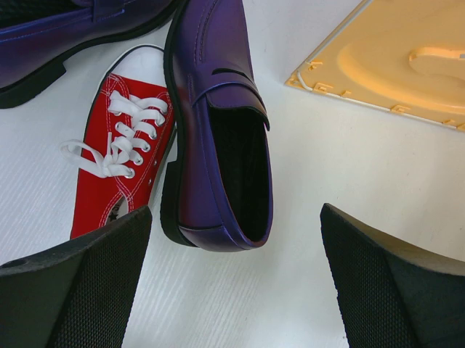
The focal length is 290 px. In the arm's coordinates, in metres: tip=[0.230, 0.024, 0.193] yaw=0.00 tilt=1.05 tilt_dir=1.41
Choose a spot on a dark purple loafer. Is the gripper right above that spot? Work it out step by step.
Dark purple loafer: pixel (216, 201)
Going straight down, the gripper lands at: (207, 213)
Gap right in the picture ≈ 0.006 m
Gap up in the picture ≈ 0.010 m
Picture right, in the arm's axes = (cos(yaw), sin(yaw)) = (cos(0.00), sin(0.00)) = (1.000, 0.000)
Picture up, in the arm's axes = (-sin(yaw), cos(yaw)) = (0.000, 1.000)
Move = gap right × picture right + gap up × picture up = 0.006 × (1.000, 0.000) + 0.010 × (0.000, 1.000) = (0.006, 0.010) m
New position = tip + move = (0.230, 0.024) + (0.006, 0.010) = (0.236, 0.034) m
Distance to move = √(0.006² + 0.010²) = 0.012 m
Lined up (within 0.02 m)? 0.012 < 0.02, so yes
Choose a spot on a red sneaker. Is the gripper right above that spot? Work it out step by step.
Red sneaker: pixel (131, 119)
Going straight down, the gripper lands at: (207, 213)
Gap right in the picture ≈ -0.068 m
Gap up in the picture ≈ 0.094 m
Picture right, in the arm's axes = (cos(yaw), sin(yaw)) = (cos(0.00), sin(0.00)) = (1.000, 0.000)
Picture up, in the arm's axes = (-sin(yaw), cos(yaw)) = (0.000, 1.000)
Move = gap right × picture right + gap up × picture up = -0.068 × (1.000, 0.000) + 0.094 × (0.000, 1.000) = (-0.068, 0.094) m
New position = tip + move = (0.230, 0.024) + (-0.068, 0.094) = (0.162, 0.118) m
Distance to move = √((-0.068)² + 0.094²) = 0.116 m
Lined up (within 0.02 m)? 0.116 ≥ 0.02, so no
